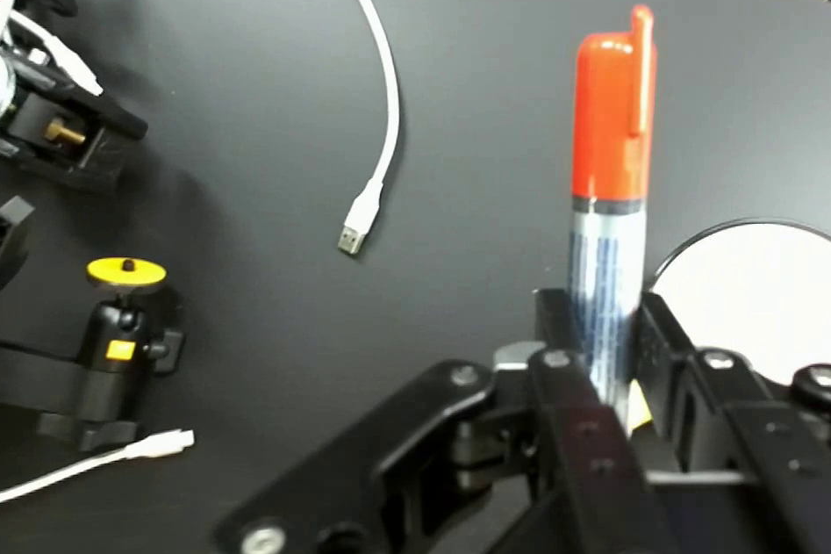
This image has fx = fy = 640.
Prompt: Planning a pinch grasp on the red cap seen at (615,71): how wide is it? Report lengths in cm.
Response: 1.7 centimeters

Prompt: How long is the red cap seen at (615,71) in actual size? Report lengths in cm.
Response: 3.7 centimeters

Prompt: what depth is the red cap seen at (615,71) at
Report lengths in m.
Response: 0.142 meters

